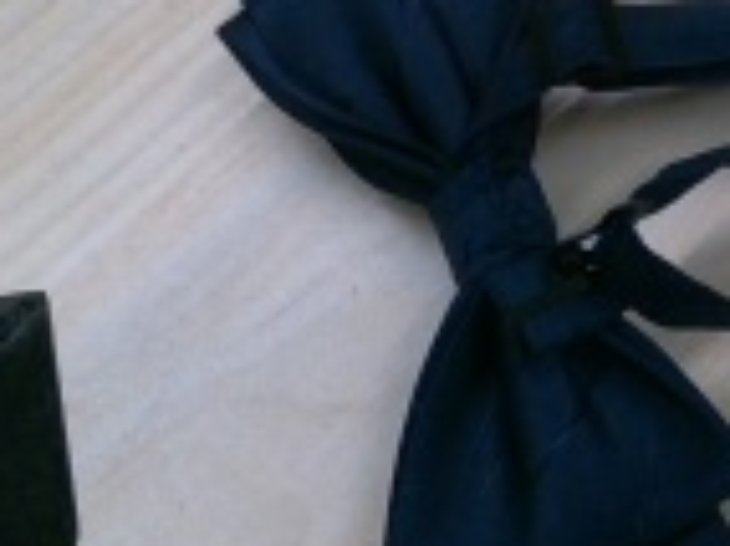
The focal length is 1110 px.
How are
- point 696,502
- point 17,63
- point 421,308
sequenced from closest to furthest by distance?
point 696,502 < point 421,308 < point 17,63

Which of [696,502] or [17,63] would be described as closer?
[696,502]

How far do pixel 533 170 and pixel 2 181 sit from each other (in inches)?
3.61

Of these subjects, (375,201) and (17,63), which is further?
(17,63)

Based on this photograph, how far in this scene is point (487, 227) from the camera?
16.4cm

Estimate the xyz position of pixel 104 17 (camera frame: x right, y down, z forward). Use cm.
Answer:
(-4.4, -4.4, 20.5)

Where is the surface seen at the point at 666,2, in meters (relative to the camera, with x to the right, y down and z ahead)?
(0.046, -0.042, 0.168)

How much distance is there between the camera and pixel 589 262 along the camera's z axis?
6.23 inches

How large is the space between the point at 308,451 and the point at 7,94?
84 millimetres

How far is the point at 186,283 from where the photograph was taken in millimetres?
188

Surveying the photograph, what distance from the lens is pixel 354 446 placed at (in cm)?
17.4

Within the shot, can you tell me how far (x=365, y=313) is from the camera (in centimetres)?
17.9

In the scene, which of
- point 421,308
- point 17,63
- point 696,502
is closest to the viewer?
point 696,502

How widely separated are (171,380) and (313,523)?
0.03 m

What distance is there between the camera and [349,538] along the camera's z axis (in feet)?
0.56

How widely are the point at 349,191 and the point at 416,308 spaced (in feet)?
0.08

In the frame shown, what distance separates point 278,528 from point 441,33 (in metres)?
0.08

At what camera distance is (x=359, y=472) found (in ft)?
0.57

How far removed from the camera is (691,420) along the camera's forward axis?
0.507ft

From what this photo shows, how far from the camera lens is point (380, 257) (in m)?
0.18

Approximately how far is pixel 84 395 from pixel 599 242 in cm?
8.7

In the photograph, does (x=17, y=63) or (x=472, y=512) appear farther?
(x=17, y=63)

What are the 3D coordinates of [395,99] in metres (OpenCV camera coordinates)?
(0.005, -0.027, 0.176)
